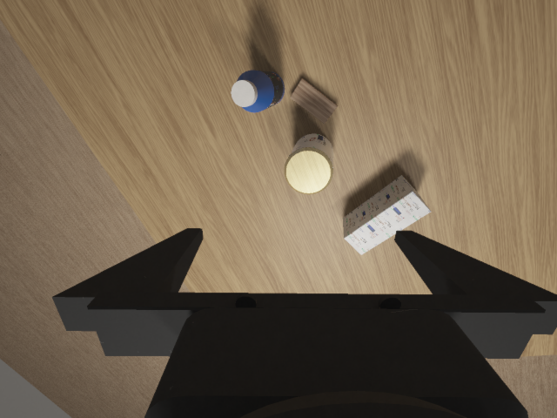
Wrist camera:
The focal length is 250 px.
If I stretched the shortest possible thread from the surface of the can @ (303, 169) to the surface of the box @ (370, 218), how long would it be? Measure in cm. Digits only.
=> 10.2
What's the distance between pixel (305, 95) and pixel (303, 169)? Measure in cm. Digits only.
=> 13.6
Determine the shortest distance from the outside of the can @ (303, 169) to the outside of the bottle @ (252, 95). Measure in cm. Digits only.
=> 7.2
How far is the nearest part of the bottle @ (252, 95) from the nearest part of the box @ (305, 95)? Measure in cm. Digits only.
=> 1.2
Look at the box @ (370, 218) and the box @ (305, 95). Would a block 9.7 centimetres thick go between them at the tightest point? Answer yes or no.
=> yes
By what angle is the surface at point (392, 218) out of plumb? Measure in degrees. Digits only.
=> 90
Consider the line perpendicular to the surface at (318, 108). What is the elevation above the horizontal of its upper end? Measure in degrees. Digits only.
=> 90
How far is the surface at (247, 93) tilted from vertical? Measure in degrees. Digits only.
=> 90
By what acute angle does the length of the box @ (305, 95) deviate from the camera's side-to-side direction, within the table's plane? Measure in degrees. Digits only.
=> 34
